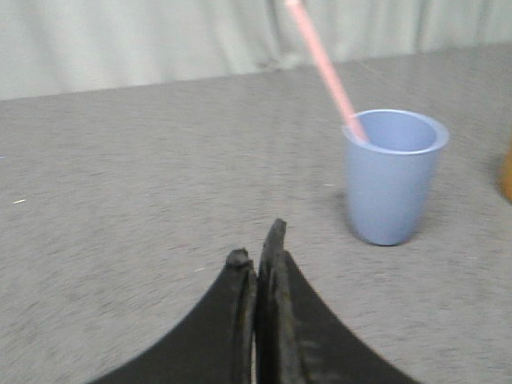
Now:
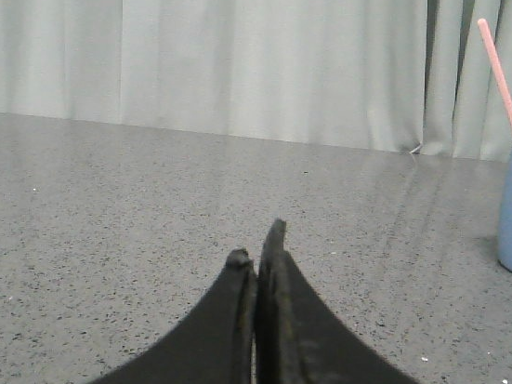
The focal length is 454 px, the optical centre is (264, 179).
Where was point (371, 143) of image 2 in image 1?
[228, 67]
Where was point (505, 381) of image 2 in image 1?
out of view
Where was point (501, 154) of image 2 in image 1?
[355, 52]
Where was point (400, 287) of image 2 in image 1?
hidden
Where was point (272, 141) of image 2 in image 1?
[120, 88]
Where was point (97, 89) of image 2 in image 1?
out of view
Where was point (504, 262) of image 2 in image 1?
[353, 229]
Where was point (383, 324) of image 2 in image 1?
hidden
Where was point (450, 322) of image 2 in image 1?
hidden
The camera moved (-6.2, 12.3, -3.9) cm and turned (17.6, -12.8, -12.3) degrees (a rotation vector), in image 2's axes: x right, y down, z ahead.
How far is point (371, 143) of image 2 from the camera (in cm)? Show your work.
Same point in image 1: (228, 67)
Lens distortion: small
Without the rotation = (228, 67) rotated by (-17.6, 12.8, 12.3) degrees = (339, 214)
Shift in y = 214 - 143 = 71 px
Pixels from centre = 214 - 179 = 35 px
Depth = (focal length × move down - pixels from centre × move ahead) / shift = (454 × 12.3 - 35 × (-3.9)) / 71 = (5584.2 - (-136.5)) / 71 = 5720.7 / 71 = 80.6 cm
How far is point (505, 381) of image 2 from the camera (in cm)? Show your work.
Same point in image 1: out of view, so can't triangulate
Depth ≈ 25.9 cm
